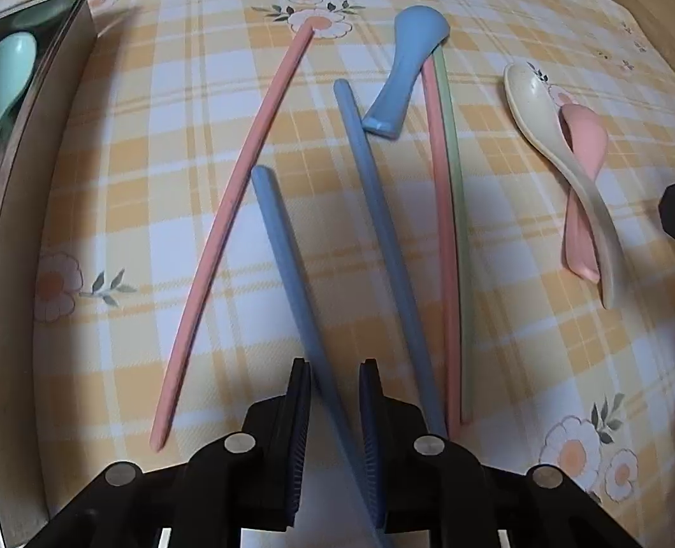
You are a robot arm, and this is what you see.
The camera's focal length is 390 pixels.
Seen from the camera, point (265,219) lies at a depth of 15.2 centimetres.
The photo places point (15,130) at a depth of 10.6 centimetres.
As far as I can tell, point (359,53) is 20.2 centimetres from the camera.
